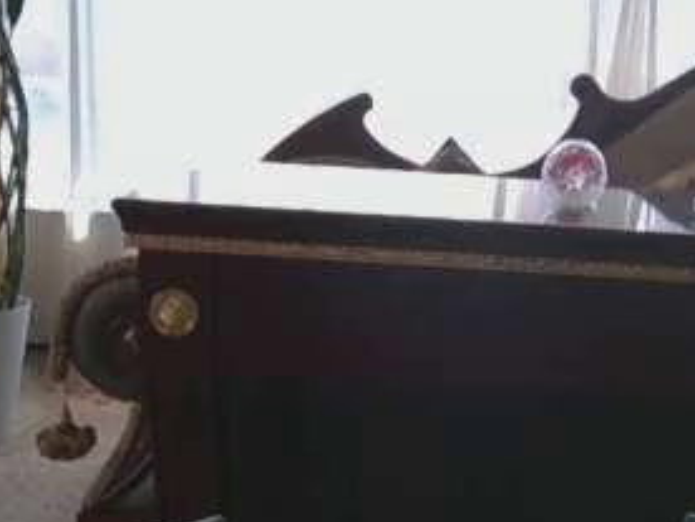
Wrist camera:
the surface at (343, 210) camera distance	0.9 m
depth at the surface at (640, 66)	3.1 m
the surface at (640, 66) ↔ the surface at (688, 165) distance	0.7 m
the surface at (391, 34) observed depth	3.1 m
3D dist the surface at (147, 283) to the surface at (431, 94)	2.3 m
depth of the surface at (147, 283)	0.9 m
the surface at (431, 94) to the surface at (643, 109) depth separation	0.6 m
